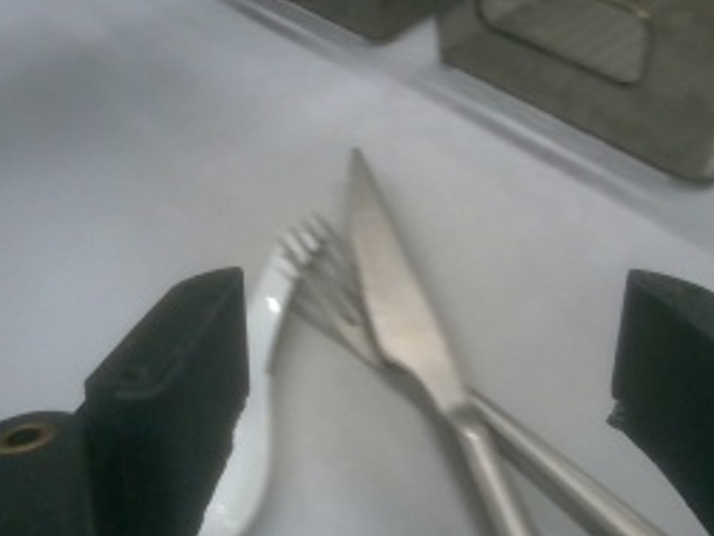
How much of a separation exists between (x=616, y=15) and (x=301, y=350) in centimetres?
17.1

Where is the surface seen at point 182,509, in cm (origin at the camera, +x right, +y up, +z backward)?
(-2.1, -2.9, -7.4)

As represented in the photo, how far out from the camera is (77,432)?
0.07 m

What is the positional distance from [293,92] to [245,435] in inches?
7.41

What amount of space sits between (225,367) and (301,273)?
0.480 ft

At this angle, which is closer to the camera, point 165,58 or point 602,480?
point 602,480

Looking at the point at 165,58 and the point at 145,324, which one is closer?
the point at 145,324

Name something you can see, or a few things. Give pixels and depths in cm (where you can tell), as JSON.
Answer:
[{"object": "knife", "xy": [392, 296], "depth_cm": 20.7}, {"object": "fork", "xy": [324, 279], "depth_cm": 23.2}, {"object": "spoon", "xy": [259, 401]}]

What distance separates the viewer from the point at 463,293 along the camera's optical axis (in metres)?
0.22

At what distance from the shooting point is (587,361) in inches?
7.62

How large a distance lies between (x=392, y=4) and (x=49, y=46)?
0.22 metres

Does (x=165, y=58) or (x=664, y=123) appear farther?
(x=165, y=58)

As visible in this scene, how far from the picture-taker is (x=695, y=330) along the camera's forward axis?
3.16 inches

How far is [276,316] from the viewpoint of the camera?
223 mm

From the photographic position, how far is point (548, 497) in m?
0.17

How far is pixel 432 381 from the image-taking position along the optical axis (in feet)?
0.62

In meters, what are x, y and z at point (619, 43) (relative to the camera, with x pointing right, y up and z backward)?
(0.100, 0.085, -0.229)

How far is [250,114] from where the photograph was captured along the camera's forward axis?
30.9 centimetres
